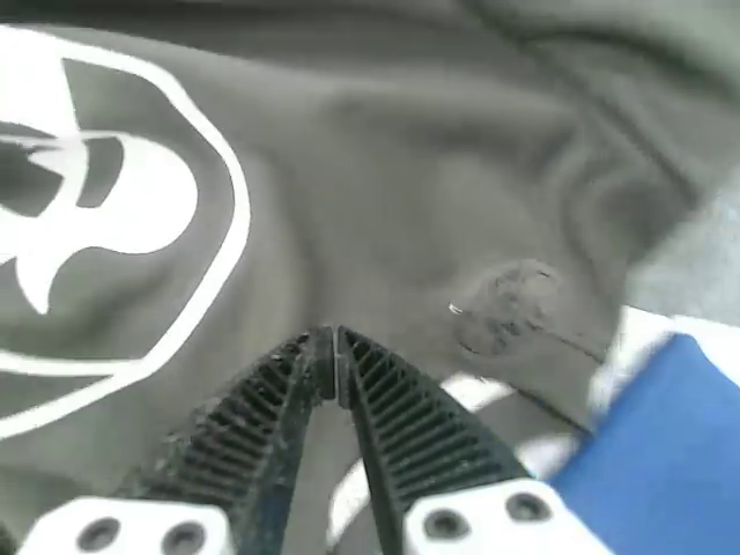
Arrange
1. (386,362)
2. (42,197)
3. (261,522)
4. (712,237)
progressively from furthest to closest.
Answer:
1. (712,237)
2. (42,197)
3. (386,362)
4. (261,522)

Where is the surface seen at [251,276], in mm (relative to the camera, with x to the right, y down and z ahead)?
(-35, 2, 166)

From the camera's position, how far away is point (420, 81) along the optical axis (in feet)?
0.506

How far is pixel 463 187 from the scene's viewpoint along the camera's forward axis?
0.537 ft

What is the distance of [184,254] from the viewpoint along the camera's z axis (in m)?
0.164

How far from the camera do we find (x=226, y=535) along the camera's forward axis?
0.237 ft

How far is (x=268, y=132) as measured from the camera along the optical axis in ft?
0.516

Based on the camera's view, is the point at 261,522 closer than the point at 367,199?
Yes

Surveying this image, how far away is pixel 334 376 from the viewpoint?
0.422 ft

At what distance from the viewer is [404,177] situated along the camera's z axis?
0.163 meters

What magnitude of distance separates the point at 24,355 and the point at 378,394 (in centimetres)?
11.5

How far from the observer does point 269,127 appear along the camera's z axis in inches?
6.17

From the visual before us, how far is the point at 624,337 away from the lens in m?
0.178

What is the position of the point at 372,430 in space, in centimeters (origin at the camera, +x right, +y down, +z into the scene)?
(0.2, 3.0, 9.8)

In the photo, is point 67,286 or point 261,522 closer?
point 261,522

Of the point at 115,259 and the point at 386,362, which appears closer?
the point at 386,362

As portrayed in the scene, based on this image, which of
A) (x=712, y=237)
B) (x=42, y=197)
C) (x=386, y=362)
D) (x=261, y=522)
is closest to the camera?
(x=261, y=522)

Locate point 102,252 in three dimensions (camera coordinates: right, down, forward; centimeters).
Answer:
(-7.9, -0.5, 16.0)

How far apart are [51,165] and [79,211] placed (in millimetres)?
15

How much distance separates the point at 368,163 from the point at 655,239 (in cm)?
9.9

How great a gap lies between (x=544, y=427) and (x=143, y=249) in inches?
5.60

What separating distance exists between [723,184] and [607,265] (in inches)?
1.82

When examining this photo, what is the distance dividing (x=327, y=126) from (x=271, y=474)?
0.102 metres
